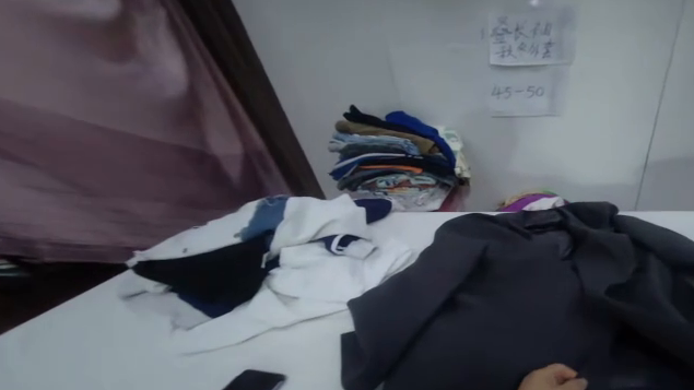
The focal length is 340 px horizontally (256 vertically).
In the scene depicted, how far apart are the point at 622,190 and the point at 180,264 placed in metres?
1.576

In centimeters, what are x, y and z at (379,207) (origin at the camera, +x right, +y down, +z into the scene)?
(8.7, 4.5, 104.3)

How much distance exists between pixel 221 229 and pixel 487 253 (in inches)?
23.96

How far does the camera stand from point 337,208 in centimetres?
84.0

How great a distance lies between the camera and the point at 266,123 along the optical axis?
2.135 meters

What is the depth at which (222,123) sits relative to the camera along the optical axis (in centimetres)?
203.3

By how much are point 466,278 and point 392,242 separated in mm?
305

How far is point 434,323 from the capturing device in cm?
46.9

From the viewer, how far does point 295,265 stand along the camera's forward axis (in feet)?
2.496

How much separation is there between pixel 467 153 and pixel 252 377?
4.294 ft

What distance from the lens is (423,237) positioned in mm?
868

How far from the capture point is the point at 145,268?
3.109 feet

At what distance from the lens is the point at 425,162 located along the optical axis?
4.230 feet

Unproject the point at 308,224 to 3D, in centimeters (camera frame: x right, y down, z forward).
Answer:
(-7.4, 8.4, 79.7)

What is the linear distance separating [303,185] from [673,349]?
78.57 inches

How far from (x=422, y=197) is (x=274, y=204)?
0.569m

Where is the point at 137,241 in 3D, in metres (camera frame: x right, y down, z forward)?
(-0.756, 0.271, 1.735)

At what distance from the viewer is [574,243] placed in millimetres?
617
